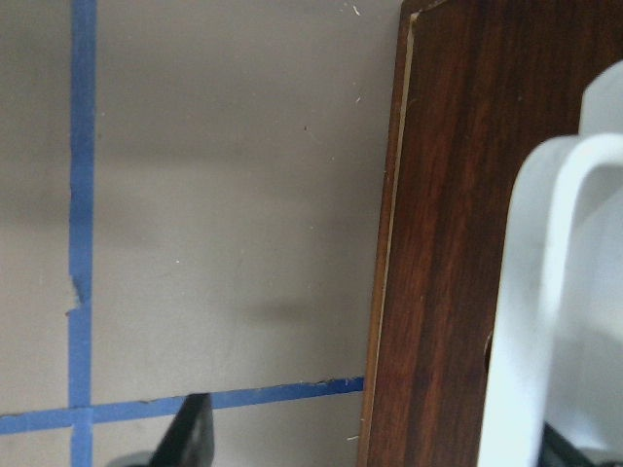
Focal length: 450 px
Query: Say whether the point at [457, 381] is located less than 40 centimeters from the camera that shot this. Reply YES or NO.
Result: YES.
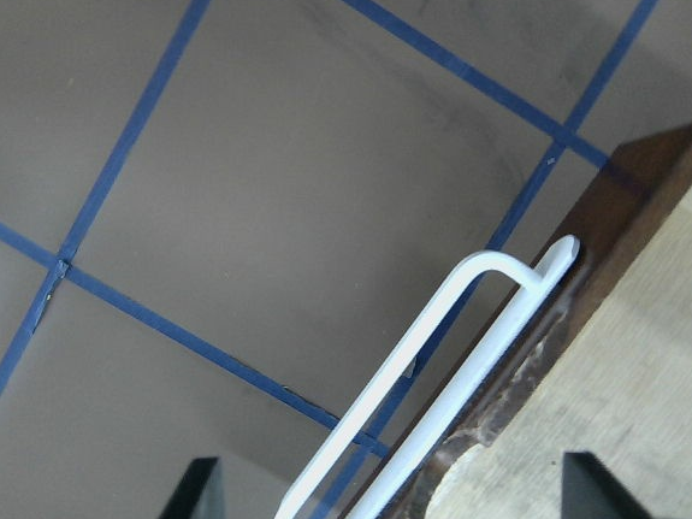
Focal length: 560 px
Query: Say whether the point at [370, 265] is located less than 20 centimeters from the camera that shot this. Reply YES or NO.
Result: NO.
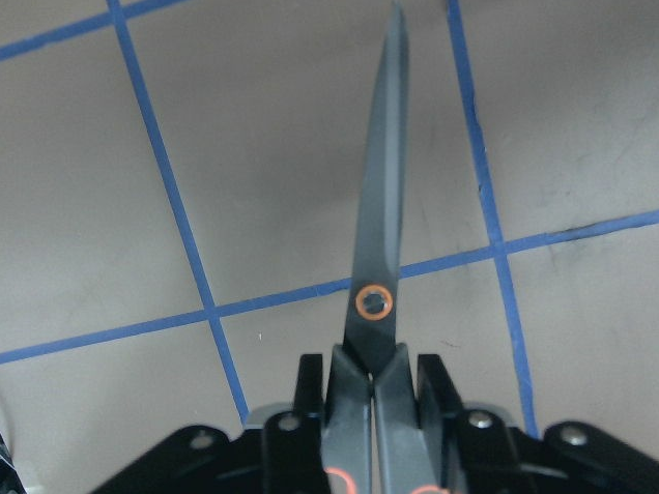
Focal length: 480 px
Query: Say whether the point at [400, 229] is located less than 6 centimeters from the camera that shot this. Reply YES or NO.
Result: NO.
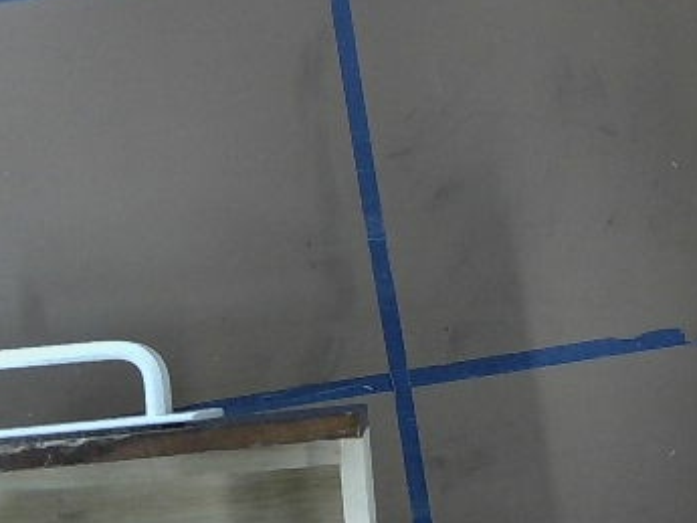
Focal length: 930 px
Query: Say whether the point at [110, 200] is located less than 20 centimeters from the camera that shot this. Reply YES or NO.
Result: NO.
